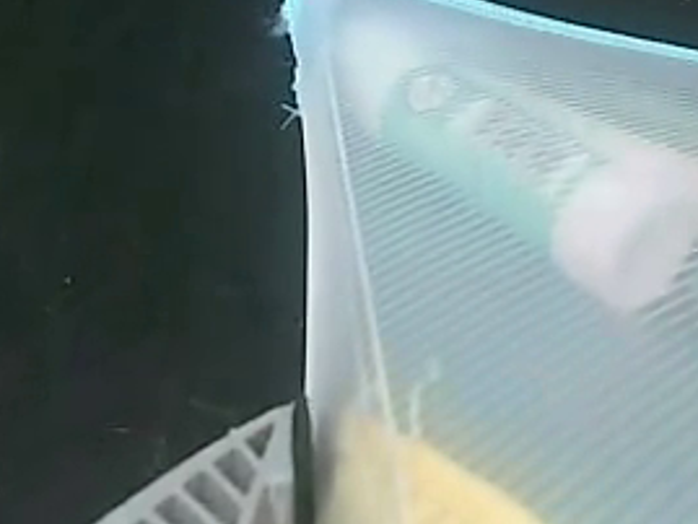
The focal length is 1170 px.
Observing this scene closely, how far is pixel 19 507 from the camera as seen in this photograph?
0.264 meters

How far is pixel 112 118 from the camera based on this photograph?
10.58 inches

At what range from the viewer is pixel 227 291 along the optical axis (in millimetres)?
266

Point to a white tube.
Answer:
(670, 208)

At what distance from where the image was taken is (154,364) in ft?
0.870

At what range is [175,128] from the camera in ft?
0.880

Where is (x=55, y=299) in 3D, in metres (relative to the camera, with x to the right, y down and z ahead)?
(-0.064, 0.008, 0.267)

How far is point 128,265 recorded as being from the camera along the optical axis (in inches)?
10.50

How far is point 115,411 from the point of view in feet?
0.869

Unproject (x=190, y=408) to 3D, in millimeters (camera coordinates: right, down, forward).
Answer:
(-35, 33, 264)

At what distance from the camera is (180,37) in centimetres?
27.0
